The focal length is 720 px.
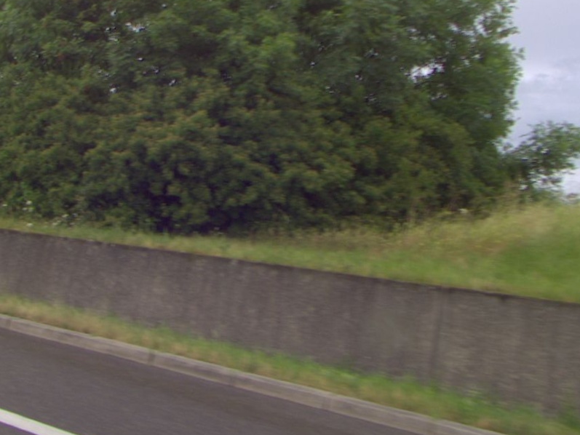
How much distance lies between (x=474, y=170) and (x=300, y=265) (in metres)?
8.32

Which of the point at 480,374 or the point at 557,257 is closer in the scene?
the point at 480,374

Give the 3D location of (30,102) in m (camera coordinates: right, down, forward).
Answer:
(-5.34, -2.30, 14.25)

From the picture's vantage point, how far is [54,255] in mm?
10870

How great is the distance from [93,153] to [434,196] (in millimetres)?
6660

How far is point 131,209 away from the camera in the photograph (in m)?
12.7

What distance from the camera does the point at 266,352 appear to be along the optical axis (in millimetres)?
9188

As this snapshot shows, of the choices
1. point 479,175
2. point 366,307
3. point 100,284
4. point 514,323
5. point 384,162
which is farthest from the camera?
point 479,175

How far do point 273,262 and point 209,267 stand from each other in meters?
0.88

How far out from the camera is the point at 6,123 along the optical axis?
14.3m

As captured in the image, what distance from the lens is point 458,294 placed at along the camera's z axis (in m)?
8.62

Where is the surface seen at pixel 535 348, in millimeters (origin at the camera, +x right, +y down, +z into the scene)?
(2535, 1333, 8226)

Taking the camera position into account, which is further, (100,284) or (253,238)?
(253,238)

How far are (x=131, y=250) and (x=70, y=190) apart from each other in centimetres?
290

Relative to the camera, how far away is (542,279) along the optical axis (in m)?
9.49

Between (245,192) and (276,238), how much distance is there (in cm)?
98

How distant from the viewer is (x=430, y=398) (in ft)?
24.9

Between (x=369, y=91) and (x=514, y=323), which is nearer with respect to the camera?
(x=514, y=323)

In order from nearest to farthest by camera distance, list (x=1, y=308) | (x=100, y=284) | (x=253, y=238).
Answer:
(x=1, y=308)
(x=100, y=284)
(x=253, y=238)

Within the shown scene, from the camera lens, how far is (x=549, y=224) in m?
12.2

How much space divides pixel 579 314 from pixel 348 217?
6.61 m

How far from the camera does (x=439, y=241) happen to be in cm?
1194

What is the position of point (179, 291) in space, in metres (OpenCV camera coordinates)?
(-1.54, 1.00, 9.92)
